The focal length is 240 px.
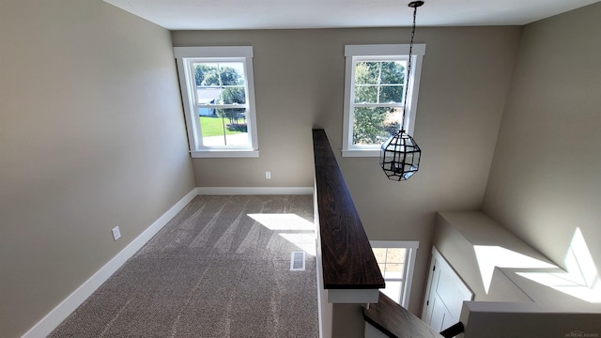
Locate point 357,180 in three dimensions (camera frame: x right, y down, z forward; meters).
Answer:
(0.86, 0.18, 3.70)

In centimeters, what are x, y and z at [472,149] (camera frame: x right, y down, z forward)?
(247, -28, 349)

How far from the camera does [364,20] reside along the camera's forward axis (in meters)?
2.72

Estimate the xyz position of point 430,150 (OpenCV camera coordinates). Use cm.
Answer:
(188, -26, 352)

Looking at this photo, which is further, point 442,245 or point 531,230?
point 442,245

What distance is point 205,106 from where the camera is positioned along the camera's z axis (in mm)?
3426

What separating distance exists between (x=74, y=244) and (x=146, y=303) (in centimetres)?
67

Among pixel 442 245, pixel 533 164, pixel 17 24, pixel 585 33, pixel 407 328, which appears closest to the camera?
pixel 407 328

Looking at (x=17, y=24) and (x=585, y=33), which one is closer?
(x=17, y=24)

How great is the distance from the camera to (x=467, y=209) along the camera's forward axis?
3.78 m

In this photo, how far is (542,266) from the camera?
2.61 m

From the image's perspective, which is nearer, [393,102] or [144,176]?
[144,176]

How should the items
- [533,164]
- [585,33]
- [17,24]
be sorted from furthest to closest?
1. [533,164]
2. [585,33]
3. [17,24]

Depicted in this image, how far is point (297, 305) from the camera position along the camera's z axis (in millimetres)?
1817

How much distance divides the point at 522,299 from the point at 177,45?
4.66 m

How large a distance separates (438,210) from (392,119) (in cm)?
164

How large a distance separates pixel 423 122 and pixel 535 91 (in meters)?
1.19

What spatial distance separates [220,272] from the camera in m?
2.14

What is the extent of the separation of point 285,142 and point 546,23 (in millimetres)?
3259

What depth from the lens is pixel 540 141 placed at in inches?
108

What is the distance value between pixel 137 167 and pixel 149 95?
80 centimetres

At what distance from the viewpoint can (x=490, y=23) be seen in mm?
2902

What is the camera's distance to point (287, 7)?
2.24m
